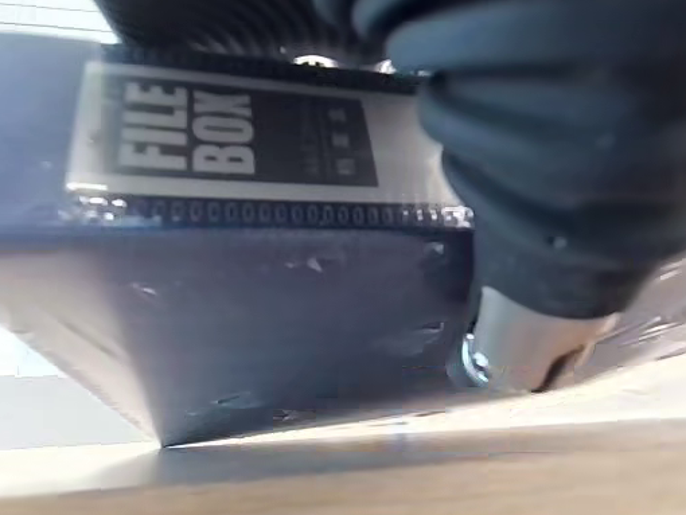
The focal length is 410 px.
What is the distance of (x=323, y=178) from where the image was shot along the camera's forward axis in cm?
7.5

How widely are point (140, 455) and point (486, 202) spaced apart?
10.2cm

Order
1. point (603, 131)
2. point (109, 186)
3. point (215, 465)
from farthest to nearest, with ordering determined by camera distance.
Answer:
point (215, 465) → point (109, 186) → point (603, 131)

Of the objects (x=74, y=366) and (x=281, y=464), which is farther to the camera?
(x=281, y=464)

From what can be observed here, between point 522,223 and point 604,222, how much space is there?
11 millimetres

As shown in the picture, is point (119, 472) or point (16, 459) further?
point (16, 459)

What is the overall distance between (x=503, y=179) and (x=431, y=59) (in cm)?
2.1

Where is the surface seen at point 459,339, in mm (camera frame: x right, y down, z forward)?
(31, 22, 110)

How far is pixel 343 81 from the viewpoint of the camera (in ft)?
0.258

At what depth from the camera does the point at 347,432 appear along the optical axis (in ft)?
0.443

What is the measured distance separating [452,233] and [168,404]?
81mm

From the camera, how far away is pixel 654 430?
0.135 m

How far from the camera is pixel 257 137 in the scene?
7.9 cm

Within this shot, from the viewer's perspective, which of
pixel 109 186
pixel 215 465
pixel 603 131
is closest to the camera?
pixel 603 131

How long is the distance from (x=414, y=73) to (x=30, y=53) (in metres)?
0.079

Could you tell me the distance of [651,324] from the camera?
5.40 inches

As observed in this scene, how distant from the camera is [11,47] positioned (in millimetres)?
84

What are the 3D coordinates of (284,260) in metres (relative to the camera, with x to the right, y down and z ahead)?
(-0.011, 0.001, 0.078)

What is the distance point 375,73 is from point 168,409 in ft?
0.310

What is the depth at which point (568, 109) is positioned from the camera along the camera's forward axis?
0.180 feet

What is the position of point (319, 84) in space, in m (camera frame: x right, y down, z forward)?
(-0.004, -0.033, 0.078)

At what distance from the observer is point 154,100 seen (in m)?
0.084

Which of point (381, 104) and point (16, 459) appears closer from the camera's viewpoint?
point (381, 104)
